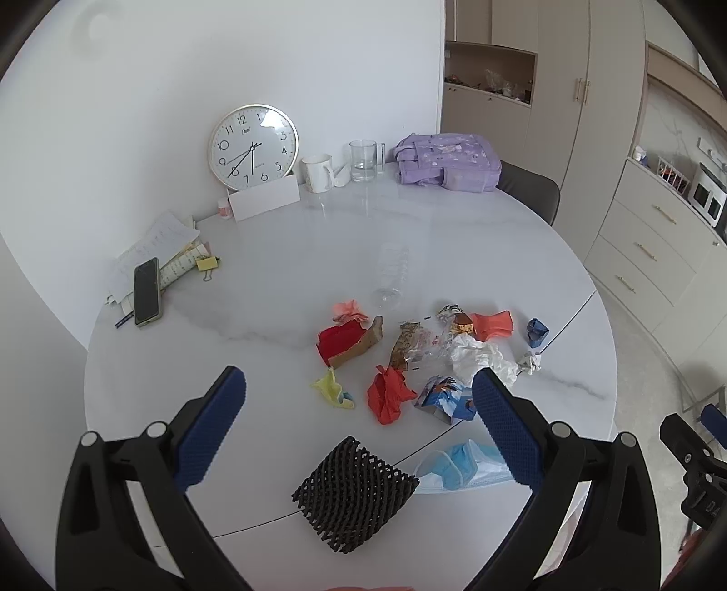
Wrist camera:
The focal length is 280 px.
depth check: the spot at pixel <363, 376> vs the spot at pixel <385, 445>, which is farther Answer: the spot at pixel <363, 376>
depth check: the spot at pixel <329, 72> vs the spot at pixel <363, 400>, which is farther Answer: the spot at pixel <329, 72>
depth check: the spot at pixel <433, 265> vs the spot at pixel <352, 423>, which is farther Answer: the spot at pixel <433, 265>
